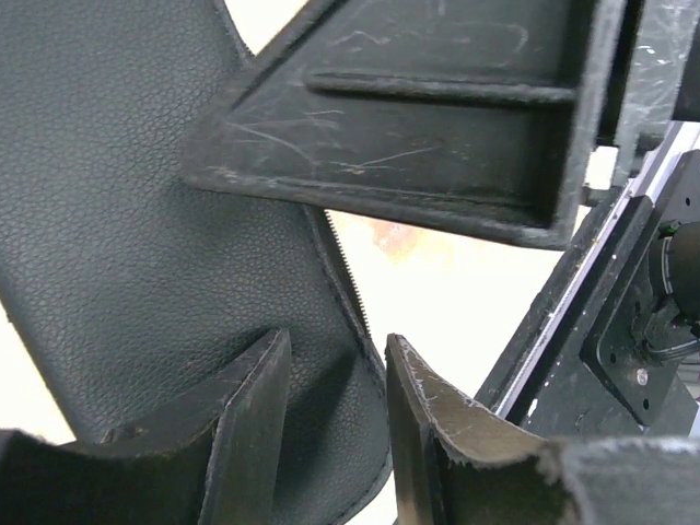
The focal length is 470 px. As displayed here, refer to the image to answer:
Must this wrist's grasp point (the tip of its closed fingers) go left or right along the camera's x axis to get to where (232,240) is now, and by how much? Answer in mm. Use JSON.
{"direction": "left", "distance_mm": 35}

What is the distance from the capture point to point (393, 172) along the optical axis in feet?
0.300

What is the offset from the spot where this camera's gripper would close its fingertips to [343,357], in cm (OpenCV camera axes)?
(0.2, 0.9, 2.6)

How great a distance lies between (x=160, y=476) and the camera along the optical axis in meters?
0.052

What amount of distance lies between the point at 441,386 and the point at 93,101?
129 mm

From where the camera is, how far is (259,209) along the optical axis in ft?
0.534

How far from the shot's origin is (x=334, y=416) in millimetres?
171

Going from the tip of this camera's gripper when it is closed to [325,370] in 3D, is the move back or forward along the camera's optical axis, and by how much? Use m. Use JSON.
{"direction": "forward", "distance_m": 0.022}

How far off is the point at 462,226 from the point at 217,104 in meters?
0.057

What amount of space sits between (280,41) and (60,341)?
0.341 ft

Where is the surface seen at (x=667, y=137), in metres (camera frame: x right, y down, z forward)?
(0.234, -0.092, 0.338)

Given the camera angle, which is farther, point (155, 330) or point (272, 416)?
point (155, 330)

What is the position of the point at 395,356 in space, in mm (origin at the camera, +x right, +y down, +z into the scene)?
(12, 24, 120)

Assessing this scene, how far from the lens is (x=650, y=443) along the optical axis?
0.033 m

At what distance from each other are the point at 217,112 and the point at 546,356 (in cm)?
21.9

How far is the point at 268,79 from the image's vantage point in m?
0.094

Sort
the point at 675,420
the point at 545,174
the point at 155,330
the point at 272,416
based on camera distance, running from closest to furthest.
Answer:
the point at 545,174, the point at 272,416, the point at 155,330, the point at 675,420

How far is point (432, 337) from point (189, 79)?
143 mm

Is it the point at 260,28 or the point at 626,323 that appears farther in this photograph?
the point at 626,323

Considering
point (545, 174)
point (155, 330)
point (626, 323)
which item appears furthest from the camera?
point (626, 323)

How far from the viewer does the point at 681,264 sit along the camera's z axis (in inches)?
10.74

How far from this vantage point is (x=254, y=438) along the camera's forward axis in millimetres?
98

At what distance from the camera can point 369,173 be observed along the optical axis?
9.3 centimetres

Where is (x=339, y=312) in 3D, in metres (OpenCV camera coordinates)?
(-0.004, 0.019, 0.175)

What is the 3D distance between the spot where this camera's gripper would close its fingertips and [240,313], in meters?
0.035

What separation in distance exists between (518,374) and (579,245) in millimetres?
92

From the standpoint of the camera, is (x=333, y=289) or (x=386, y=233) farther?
(x=386, y=233)
